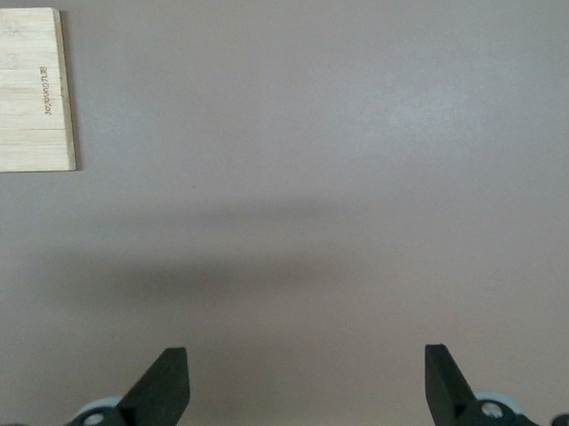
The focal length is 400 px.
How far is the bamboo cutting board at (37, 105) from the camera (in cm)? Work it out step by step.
True span: about 23.7 cm
Opposite edges: (37, 8), (37, 170)
Span in the image = 170 - 8 = 162 px
Distance from the camera = focal length * true span / span in the image = 400 * 23.7 / 162 = 58.5 cm
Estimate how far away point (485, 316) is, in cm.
63.7
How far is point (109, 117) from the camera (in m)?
0.613
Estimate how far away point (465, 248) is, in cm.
62.3
